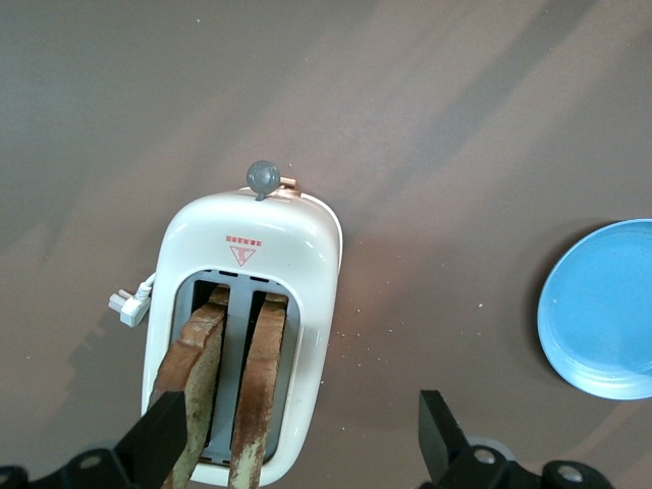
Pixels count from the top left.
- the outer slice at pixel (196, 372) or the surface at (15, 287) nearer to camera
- The outer slice at pixel (196, 372) is closer to the camera.
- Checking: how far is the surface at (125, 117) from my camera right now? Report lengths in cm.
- The camera is 41.1 cm from the surface at (125, 117).
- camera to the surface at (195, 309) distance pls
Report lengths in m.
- I'd say 0.291 m.
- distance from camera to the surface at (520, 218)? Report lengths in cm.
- Maybe 42.2 cm.
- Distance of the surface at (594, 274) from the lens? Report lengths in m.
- Depth: 0.425 m.
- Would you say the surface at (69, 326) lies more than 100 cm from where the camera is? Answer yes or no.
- No
